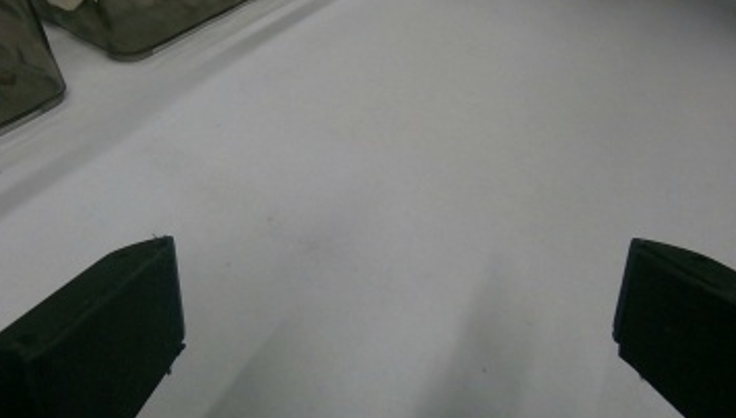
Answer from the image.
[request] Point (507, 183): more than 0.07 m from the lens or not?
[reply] yes
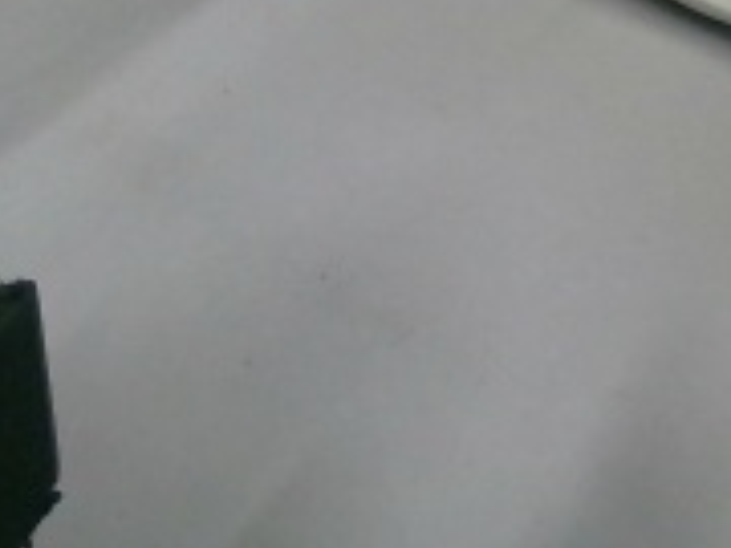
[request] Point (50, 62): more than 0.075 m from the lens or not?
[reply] yes
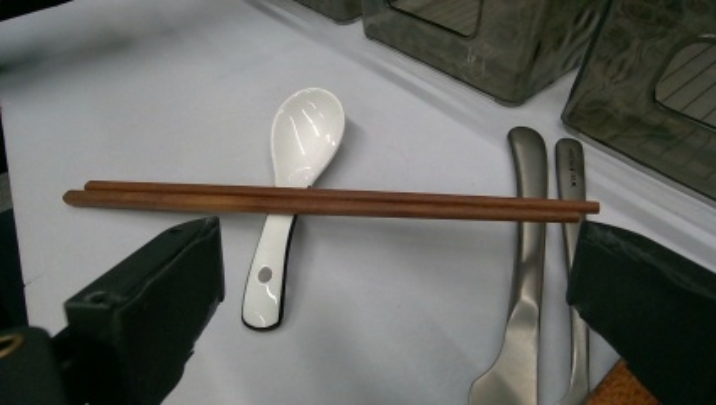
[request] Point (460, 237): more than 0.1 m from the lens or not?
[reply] yes
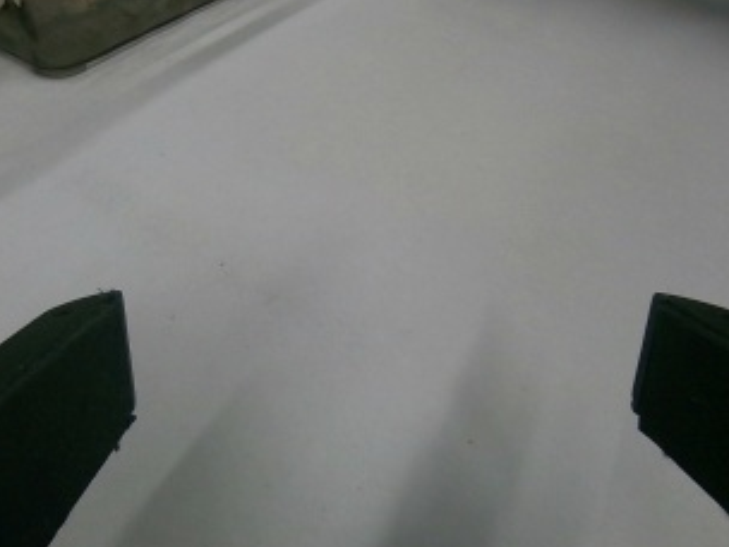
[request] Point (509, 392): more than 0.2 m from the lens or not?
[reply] no
